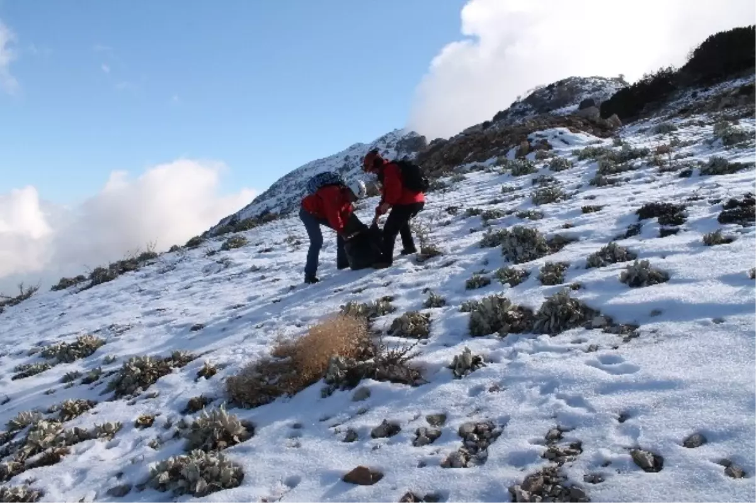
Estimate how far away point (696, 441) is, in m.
3.21
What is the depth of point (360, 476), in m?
3.76
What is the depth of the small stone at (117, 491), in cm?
441.8
